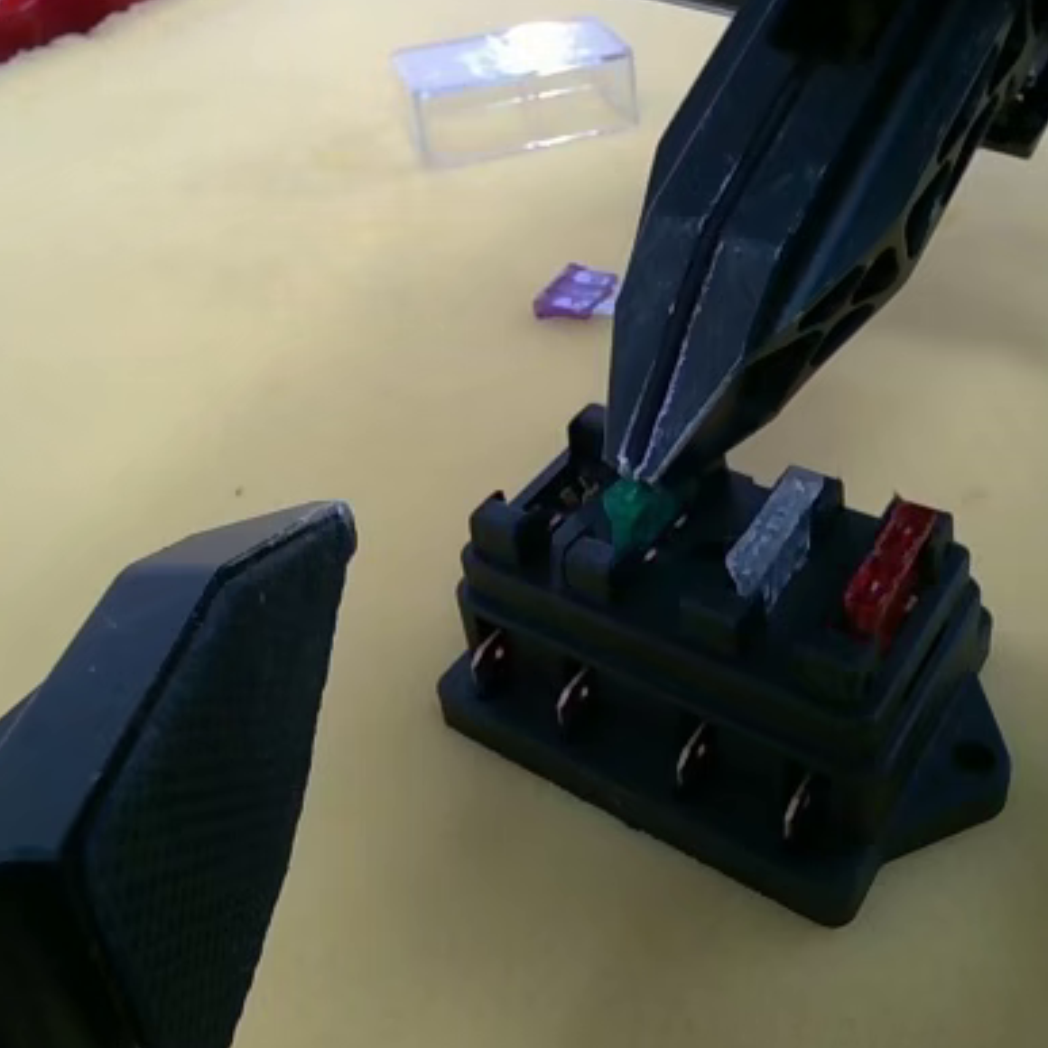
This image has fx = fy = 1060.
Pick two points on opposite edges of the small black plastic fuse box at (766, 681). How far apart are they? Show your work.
Actual size ≈ 7.7 cm
Endpoints: (461, 585), (1009, 759)
Size in the image = √((1009 - 461)² + (759 - 585)²) = 575 px
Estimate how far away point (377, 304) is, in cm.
24.5
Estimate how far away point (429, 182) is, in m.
0.29
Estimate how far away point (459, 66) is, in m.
0.30
